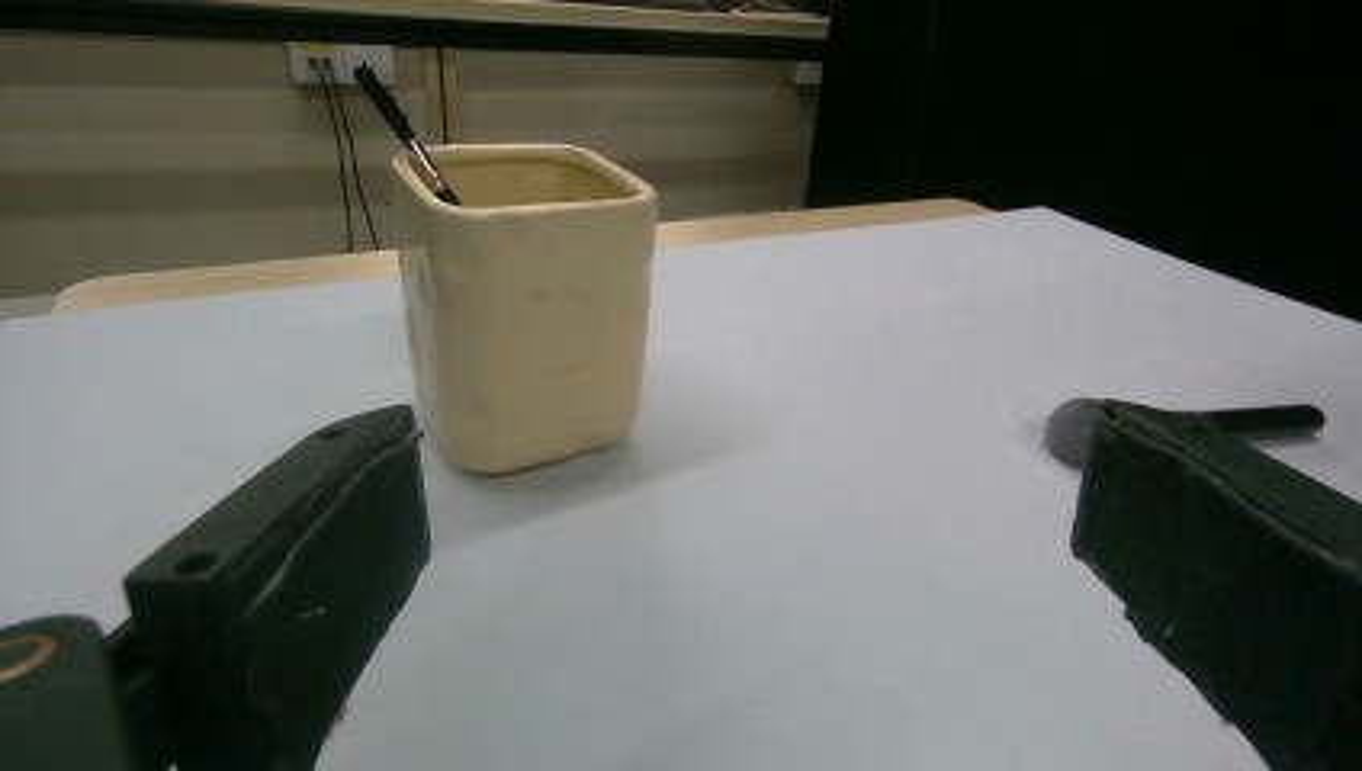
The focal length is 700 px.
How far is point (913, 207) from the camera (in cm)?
73.6
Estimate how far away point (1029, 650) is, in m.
0.228
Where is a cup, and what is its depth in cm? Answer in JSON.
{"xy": [528, 261], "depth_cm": 22.7}
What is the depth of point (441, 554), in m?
0.238
